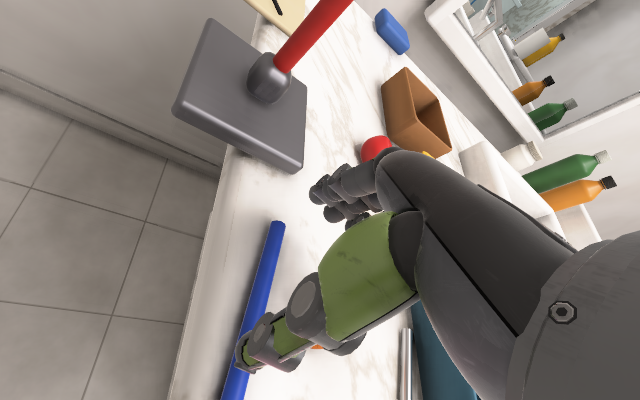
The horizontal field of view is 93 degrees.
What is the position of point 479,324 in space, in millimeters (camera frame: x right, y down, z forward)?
(32, 25, 60)

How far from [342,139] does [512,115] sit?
77.7cm

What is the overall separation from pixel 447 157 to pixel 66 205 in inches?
41.07

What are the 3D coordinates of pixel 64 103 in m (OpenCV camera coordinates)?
(-0.790, -0.298, 0.938)

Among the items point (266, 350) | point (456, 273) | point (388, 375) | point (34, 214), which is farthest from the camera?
point (34, 214)

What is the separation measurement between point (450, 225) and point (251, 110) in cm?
20.5

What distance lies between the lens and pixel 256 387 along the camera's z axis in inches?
7.11

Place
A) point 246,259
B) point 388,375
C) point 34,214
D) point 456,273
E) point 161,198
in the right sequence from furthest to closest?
point 161,198, point 34,214, point 388,375, point 246,259, point 456,273

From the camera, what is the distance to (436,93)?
2.358ft

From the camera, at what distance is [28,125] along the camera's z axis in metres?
0.907

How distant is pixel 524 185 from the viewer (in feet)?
2.332

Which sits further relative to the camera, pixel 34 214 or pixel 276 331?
pixel 34 214

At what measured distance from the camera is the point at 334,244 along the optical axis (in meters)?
0.101

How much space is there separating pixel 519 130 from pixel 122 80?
119.6cm

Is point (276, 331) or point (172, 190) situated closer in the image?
point (276, 331)

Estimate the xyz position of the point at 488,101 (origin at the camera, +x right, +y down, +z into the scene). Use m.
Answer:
(0.511, -0.299, 0.920)

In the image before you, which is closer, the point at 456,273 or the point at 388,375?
the point at 456,273

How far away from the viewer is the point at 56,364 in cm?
75.3

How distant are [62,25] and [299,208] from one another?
2.924 ft

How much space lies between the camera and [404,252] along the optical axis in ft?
0.279

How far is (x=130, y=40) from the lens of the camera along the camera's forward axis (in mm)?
773

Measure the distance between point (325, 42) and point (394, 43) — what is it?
0.245 meters

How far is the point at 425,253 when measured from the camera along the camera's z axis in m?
0.078
